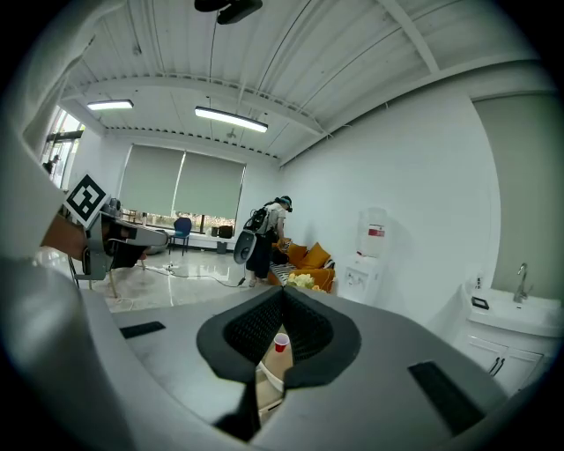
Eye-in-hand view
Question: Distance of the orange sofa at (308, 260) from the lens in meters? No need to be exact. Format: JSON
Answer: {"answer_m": 1.9}

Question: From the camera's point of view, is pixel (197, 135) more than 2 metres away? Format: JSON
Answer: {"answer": true}

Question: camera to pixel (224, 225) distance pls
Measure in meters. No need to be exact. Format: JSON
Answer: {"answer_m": 3.5}

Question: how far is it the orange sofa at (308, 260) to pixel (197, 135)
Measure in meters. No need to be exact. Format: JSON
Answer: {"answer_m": 3.9}

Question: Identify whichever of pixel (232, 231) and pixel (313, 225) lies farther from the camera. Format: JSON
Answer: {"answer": "pixel (232, 231)"}

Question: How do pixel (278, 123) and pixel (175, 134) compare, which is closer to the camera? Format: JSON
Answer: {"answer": "pixel (278, 123)"}

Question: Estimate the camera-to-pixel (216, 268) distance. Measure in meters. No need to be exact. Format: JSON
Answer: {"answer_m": 2.3}

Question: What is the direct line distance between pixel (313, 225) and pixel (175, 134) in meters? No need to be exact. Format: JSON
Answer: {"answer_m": 4.1}

